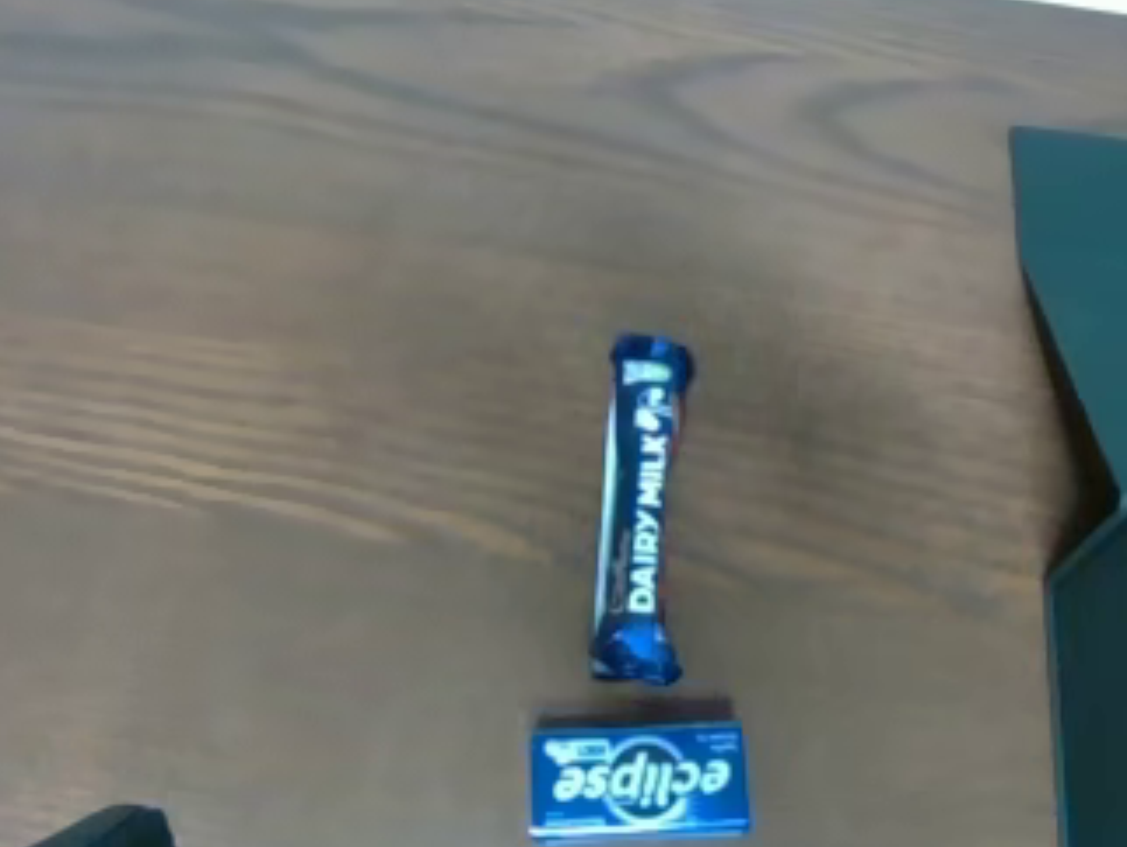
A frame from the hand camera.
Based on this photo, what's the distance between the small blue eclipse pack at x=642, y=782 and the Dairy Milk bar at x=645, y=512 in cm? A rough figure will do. 10
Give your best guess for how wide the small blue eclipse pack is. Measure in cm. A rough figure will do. 4
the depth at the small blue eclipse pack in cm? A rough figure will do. 40
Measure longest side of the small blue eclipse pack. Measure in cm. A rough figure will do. 8
